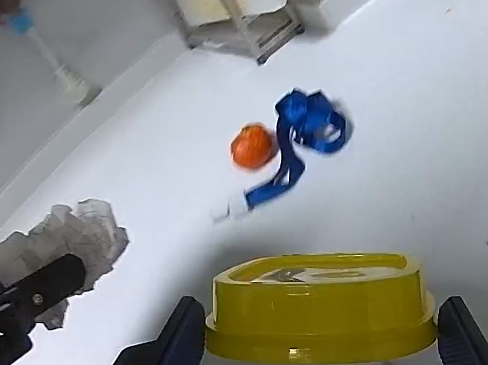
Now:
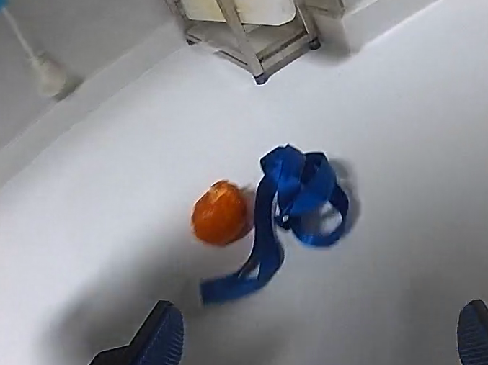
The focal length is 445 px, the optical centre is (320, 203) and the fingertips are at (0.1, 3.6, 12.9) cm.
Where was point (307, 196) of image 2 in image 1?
[314, 117]
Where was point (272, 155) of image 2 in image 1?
[283, 100]
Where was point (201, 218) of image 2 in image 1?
[238, 150]
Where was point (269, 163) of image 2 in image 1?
[282, 105]
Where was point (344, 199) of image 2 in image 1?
[341, 120]
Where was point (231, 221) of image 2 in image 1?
[261, 148]
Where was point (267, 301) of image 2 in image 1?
[298, 196]
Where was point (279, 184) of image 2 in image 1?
[292, 117]
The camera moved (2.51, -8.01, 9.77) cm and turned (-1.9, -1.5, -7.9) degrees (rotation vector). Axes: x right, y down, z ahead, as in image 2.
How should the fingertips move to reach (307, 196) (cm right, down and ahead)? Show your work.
Match in image 1: (314, 117)
Lens distortion: small
With the camera's turn undone = (314, 117) rotated by (1.9, 1.5, 7.9) degrees = (339, 102)
Disparity in y = 102 − 196 = -94 px
Pixels from centre = 102 − 203 = -101 px
Depth = (focal length × move down − pixels from centre × move ahead) / disparity = (445 × (-8.01) − (-101) × 9.77) / (-94) = (-3564.45 − (-986.77)) / (-94) = -2577.68 / (-94) = 27.4 cm
Right of the camera = (x − centre x) × depth / focal length = (307 − 320) × 27.4 / 445 = -0.8 cm
Down from the camera = (y − centre y) × depth / focal length = (196 − 203) × 27.4 / 445 = -0.4 cm
Offset = (right, down, depth) − fingertips = (-0.8, -0.4, 27.4) − (0.1, 3.6, 12.9) = (-0.9, -4.0, 14.5) cm
Between the fingers? no
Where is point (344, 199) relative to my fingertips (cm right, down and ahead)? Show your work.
Match in image 1: (341, 120)
Lens distortion: small
With the camera's turn undone = (341, 120) rotated by (1.9, 1.5, 7.9) degrees = (365, 109)
Disparity in y = 109 − 199 = -90 px
Pixels from centre = 109 − 203 = -94 px
Depth = (focal length × move down − pixels from centre × move ahead) / disparity = (445 × (-8.01) − (-94) × 9.77) / (-90) = (-3564.45 − (-918.38)) / (-90) = -2646.07 / (-90) = 29.4 cm
Right of the camera = (x − centre x) × depth / focal length = (344 − 320) × 29.4 / 445 = 1.6 cm
Down from the camera = (y − centre y) × depth / focal length = (199 − 203) × 29.4 / 445 = -0.3 cm
Offset = (right, down, depth) − fingertips = (1.6, -0.3, 29.4) − (0.1, 3.6, 12.9) = (1.5, -3.9, 16.5) cm
Between the fingers? no
